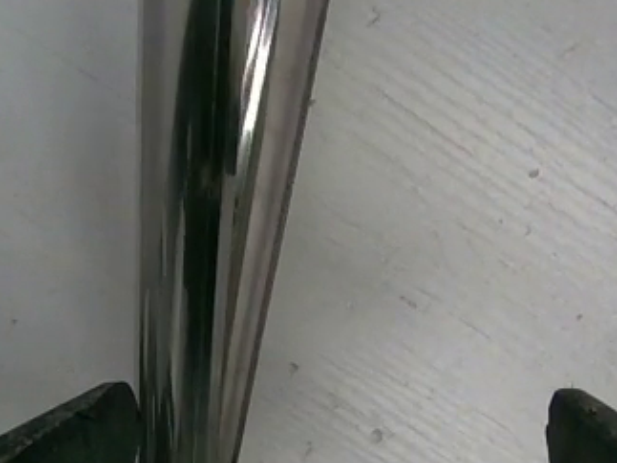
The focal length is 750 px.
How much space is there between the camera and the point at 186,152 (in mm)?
210

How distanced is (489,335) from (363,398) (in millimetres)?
44

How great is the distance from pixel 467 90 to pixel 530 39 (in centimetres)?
2.3

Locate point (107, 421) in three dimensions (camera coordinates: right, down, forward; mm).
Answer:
(-37, 35, 137)

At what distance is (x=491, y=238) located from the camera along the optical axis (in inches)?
8.84

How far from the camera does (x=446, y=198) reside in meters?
0.223

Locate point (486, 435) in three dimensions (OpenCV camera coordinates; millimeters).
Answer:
(57, 65, 233)

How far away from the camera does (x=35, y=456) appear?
108 mm

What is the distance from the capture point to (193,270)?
213 mm

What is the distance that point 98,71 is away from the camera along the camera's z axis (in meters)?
0.219

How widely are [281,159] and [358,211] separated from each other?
0.027 m

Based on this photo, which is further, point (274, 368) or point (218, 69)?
point (274, 368)

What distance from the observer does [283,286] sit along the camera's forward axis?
227 mm

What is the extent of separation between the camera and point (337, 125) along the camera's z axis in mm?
220

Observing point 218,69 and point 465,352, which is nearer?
point 218,69

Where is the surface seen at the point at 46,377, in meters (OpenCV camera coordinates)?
(-0.079, 0.045, 0.231)

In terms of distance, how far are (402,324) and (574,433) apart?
10.6cm

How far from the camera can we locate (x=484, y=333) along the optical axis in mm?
228

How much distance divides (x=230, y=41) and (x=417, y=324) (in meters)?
0.097

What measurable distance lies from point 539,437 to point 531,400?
0.013 m
